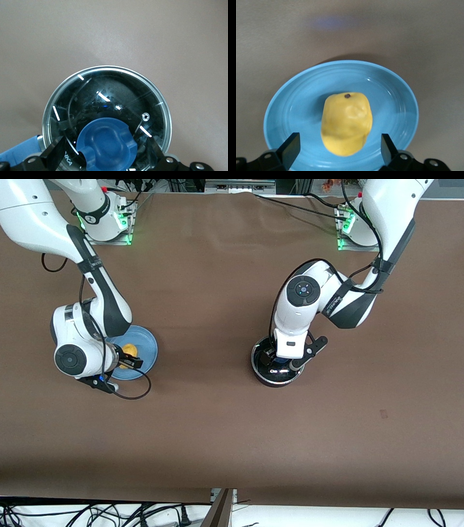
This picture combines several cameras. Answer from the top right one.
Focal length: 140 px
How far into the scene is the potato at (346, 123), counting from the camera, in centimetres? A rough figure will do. 14
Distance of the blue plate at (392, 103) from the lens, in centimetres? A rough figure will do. 19
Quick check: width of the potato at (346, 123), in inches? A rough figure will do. 2
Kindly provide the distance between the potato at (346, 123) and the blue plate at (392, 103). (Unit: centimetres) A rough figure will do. 8
